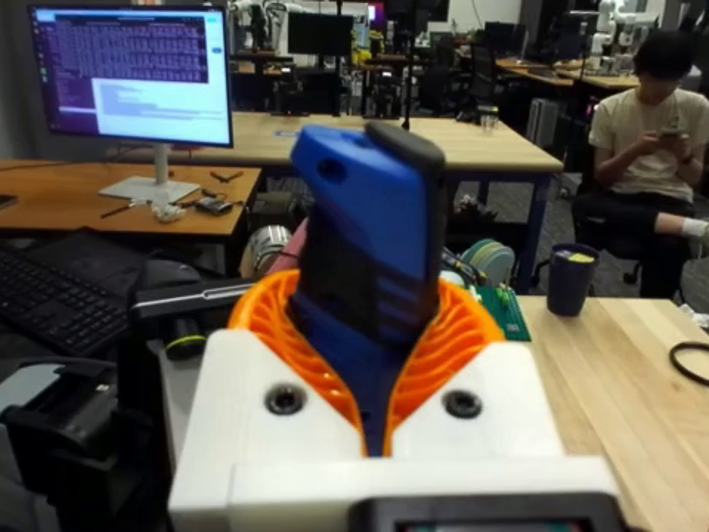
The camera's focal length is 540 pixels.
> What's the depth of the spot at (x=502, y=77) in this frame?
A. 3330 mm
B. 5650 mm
B
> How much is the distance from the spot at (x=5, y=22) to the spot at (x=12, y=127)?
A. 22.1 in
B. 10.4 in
A
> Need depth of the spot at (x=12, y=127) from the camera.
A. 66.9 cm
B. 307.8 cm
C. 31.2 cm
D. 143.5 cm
B
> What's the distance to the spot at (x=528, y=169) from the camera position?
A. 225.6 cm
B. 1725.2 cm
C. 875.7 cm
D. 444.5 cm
A
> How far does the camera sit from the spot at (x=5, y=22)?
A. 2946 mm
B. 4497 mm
A
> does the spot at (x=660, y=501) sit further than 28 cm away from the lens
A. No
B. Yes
B
